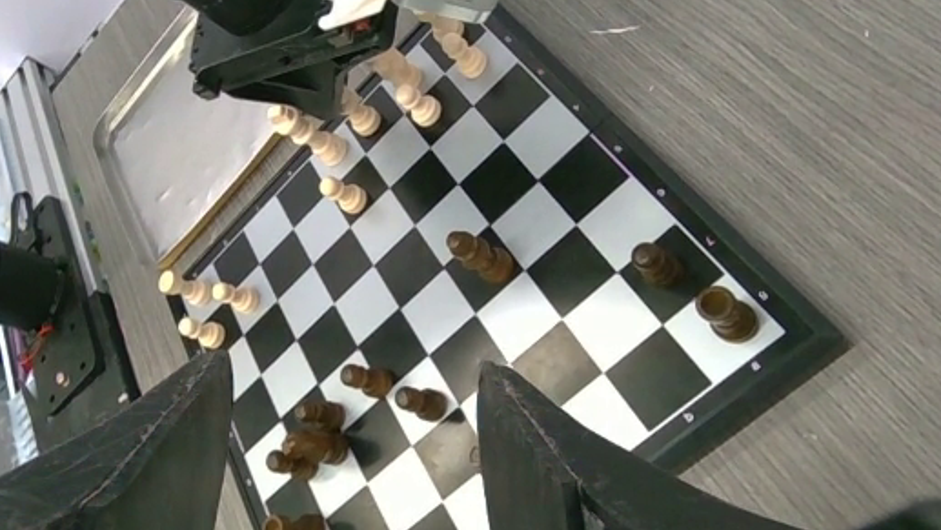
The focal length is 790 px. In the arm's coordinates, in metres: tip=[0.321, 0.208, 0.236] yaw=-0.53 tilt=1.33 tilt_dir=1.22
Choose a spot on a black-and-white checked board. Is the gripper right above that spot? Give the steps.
Black-and-white checked board: at (528, 172)
Spot straight below the gripper: (669, 502)
Offset right in the image ≈ -0.042 m
Offset up in the image ≈ 0.159 m
Image right, in the arm's axes = (cos(yaw), sin(yaw)) = (cos(-0.53), sin(-0.53)) = (0.863, -0.506)
Image up, in the arm's axes = (-sin(yaw), cos(yaw)) = (0.506, 0.863)
Move = offset right * image right + offset up * image up = -0.042 * (0.863, -0.506) + 0.159 * (0.506, 0.863) = (0.044, 0.158) m
Goal = tip + move = (0.321, 0.208) + (0.044, 0.158) = (0.365, 0.366) m
Length of the move = sqrt(0.044^2 + 0.158^2) = 0.164 m
Lined up (within 0.02 m)? 0.164 >= 0.02, so no
